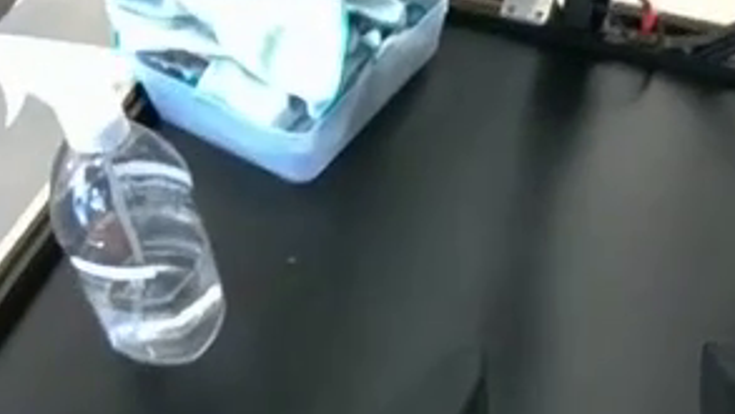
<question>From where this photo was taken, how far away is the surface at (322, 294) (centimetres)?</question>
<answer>approximately 66.4cm</answer>
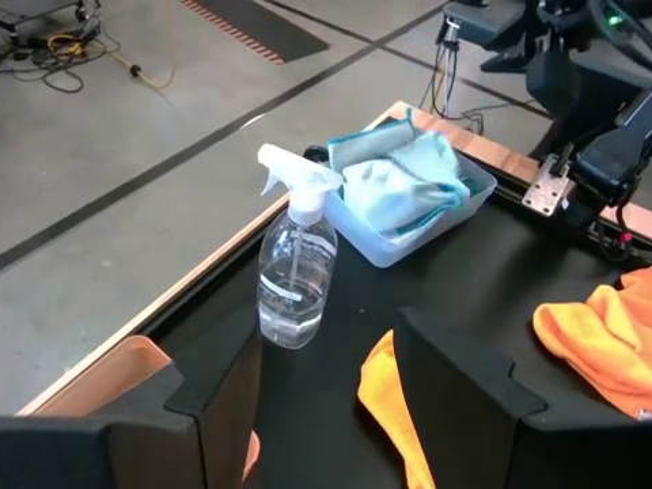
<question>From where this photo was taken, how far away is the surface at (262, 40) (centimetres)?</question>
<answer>approximately 302.5cm</answer>
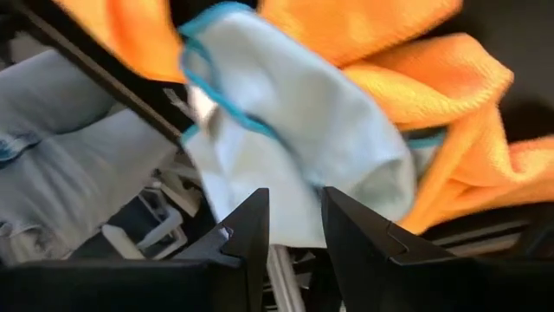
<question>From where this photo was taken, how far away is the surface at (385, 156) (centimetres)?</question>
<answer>approximately 14.6cm</answer>
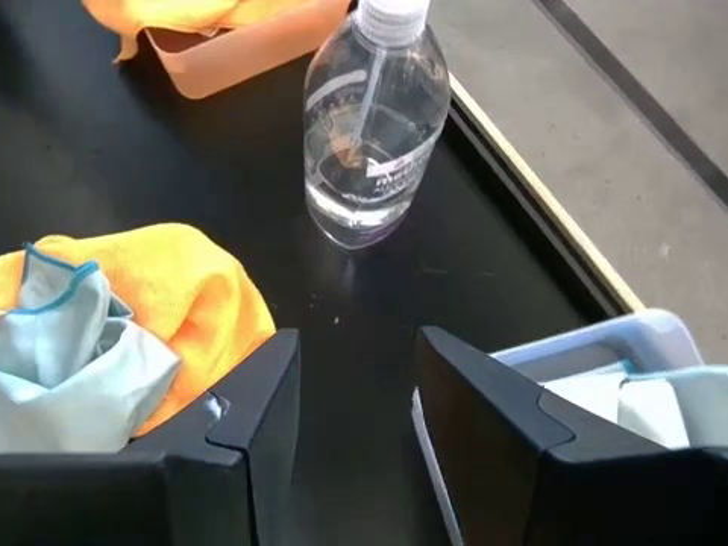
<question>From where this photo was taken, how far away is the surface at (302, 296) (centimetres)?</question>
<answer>approximately 39.3cm</answer>
